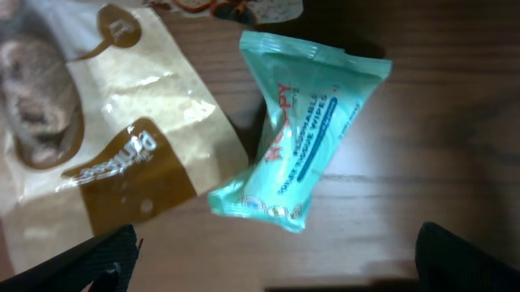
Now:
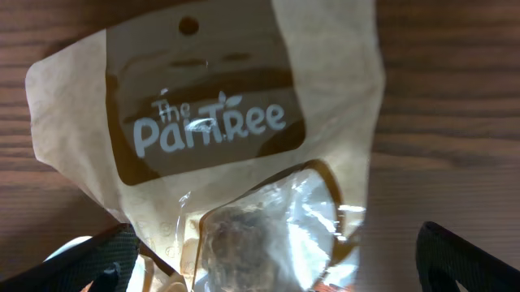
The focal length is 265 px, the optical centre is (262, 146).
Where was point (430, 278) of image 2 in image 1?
on the gripper
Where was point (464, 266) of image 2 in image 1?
on the gripper
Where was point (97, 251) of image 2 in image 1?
on the gripper
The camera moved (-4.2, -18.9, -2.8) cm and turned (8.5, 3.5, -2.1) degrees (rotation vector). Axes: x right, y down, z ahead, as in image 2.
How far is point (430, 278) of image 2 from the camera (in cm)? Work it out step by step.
In image 1: it moves with the camera, so can't triangulate
Depth ≈ 8.7 cm
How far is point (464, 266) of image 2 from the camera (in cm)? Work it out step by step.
In image 1: it moves with the camera, so can't triangulate
Depth ≈ 7.1 cm
